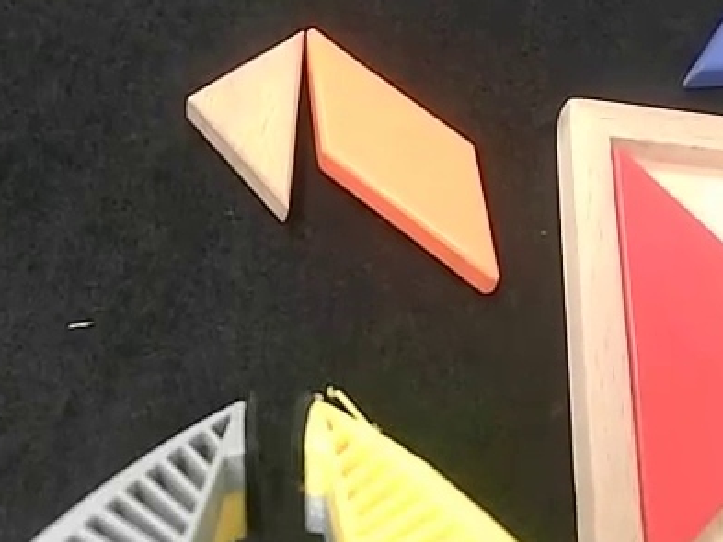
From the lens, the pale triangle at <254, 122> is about 189 mm away.
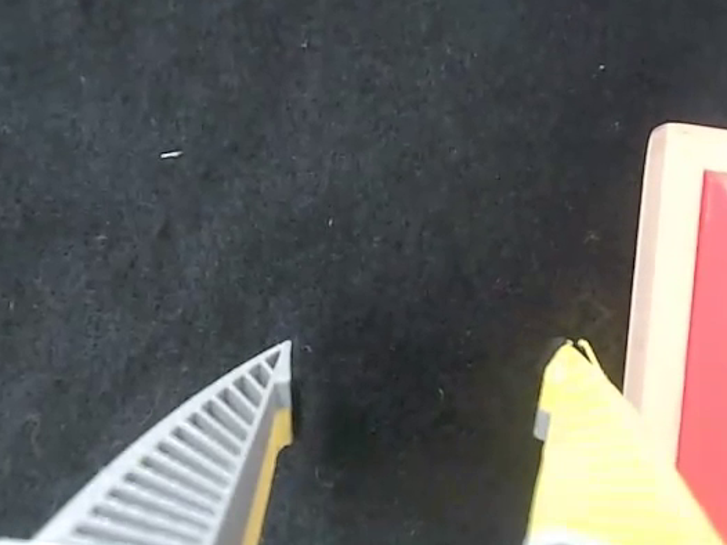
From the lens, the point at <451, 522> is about 147 mm away.
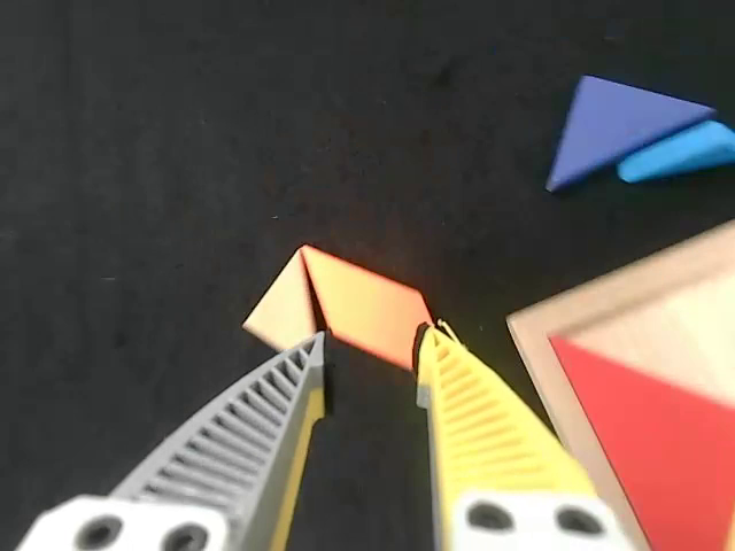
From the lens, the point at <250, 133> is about 219 mm away.
